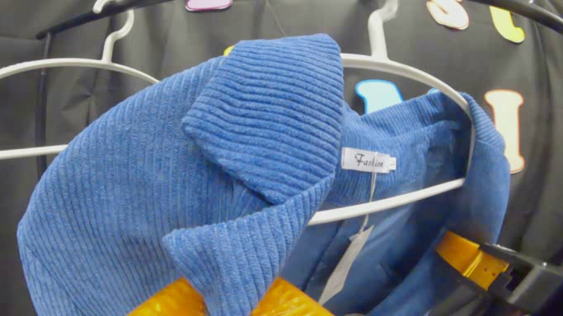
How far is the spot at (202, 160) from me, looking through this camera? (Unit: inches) 4.1 inches
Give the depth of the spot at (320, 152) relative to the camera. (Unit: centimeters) 10.1 centimeters
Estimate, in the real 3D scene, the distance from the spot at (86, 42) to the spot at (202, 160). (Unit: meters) 1.091 meters
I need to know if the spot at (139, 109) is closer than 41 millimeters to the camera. Nope
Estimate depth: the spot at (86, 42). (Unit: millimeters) 735 millimeters
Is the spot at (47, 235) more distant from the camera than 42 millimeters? Yep
